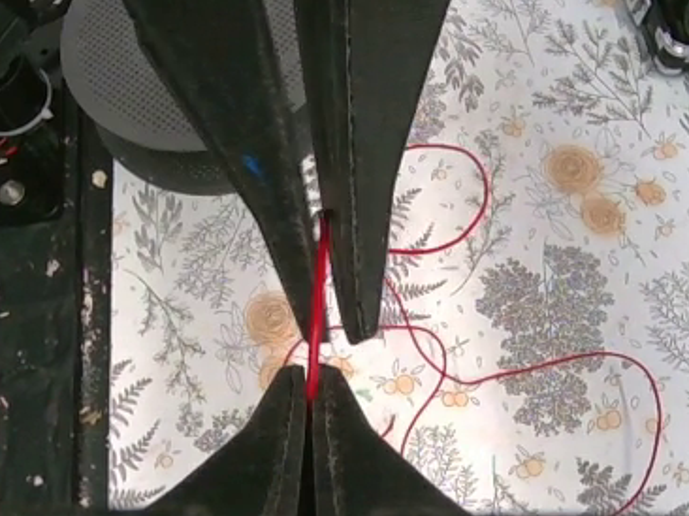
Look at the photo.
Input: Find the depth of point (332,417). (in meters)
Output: 0.110
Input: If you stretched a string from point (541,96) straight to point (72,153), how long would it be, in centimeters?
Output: 35.9
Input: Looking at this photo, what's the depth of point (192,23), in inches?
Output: 4.0
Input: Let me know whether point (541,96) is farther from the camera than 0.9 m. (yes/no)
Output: no
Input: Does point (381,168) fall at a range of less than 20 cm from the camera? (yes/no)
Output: yes
